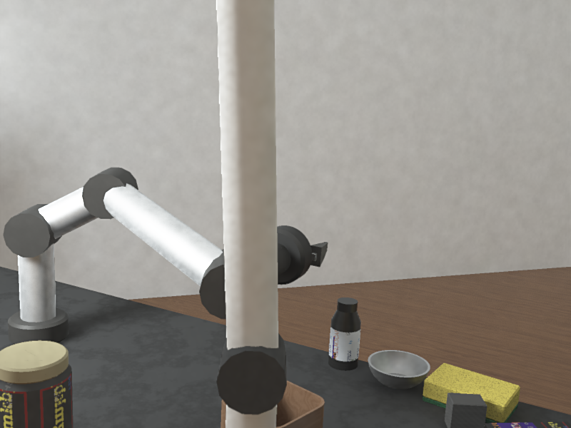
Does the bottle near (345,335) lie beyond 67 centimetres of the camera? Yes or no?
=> Yes
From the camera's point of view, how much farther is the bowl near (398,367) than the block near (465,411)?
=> 15.8 centimetres
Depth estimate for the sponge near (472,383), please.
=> 83.3 centimetres
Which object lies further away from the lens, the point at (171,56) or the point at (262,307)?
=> The point at (171,56)
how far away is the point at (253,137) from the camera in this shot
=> 44.6 centimetres
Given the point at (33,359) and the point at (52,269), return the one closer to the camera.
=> The point at (33,359)
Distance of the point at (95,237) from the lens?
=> 281.7 centimetres
